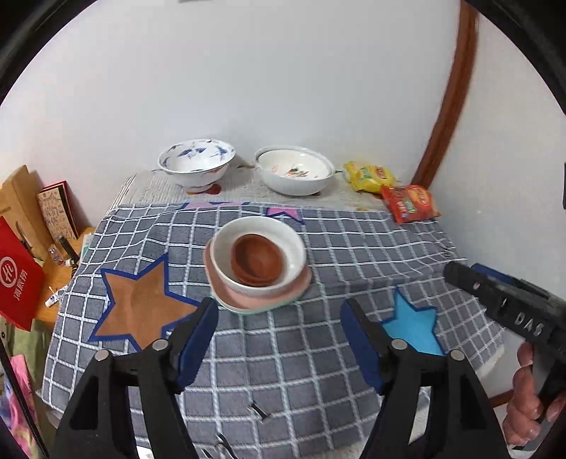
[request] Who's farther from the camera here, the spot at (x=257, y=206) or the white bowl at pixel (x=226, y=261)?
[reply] spot at (x=257, y=206)
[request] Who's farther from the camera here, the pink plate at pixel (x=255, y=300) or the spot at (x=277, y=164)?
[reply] spot at (x=277, y=164)
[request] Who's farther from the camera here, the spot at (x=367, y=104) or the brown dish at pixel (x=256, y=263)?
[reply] spot at (x=367, y=104)
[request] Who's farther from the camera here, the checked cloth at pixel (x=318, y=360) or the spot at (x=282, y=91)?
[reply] spot at (x=282, y=91)
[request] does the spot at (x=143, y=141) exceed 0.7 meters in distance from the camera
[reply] no
